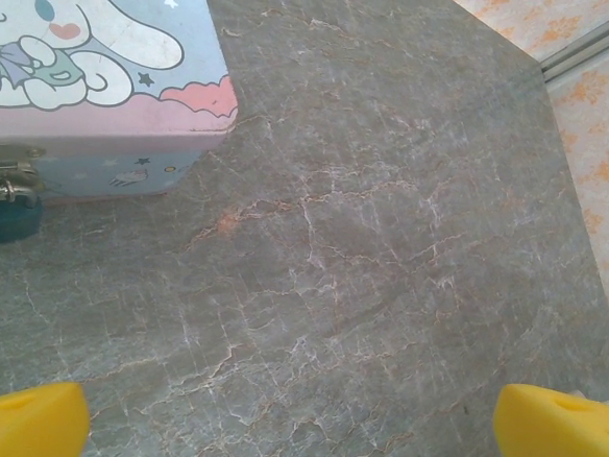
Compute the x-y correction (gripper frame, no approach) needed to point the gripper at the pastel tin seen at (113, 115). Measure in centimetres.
6.2 centimetres to the left, then 5.3 centimetres up
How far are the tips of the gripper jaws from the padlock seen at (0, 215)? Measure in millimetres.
135 millimetres
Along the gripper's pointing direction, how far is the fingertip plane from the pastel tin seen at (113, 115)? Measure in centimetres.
7.7 centimetres
